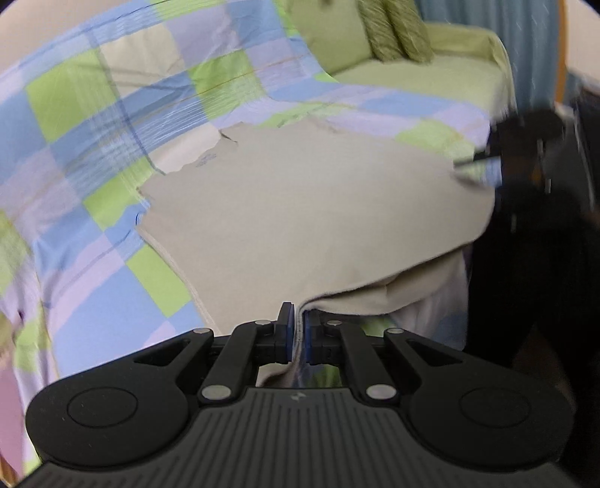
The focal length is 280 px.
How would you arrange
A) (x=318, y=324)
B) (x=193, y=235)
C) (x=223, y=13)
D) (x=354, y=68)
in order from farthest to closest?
(x=354, y=68) → (x=223, y=13) → (x=193, y=235) → (x=318, y=324)

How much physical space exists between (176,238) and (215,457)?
12.42 inches

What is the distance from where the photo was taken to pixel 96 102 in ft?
1.330

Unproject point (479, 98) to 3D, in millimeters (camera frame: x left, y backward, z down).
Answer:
(-513, -614, -429)

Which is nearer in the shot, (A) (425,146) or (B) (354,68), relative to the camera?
(A) (425,146)

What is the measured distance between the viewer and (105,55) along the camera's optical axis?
1.235ft

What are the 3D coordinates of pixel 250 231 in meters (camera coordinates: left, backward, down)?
(0.054, -0.295, -0.017)

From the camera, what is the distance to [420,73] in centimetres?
79.0

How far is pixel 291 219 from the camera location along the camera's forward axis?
0.291 metres

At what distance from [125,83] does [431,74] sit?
924 mm

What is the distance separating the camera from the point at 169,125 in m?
0.548

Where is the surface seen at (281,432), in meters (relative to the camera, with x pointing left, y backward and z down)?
(0.004, -0.049, 0.038)

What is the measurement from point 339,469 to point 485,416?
0.117 feet

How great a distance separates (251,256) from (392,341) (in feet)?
0.663

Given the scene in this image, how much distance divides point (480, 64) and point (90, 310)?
1514mm

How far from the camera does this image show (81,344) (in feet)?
0.789

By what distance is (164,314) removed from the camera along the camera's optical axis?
0.248 meters

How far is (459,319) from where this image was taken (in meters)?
0.331

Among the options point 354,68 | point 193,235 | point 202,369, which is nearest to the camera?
point 202,369

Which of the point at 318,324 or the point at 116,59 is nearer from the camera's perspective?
the point at 318,324

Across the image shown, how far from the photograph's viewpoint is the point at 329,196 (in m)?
0.302

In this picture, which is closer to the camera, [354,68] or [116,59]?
[116,59]

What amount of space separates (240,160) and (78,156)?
35.9cm
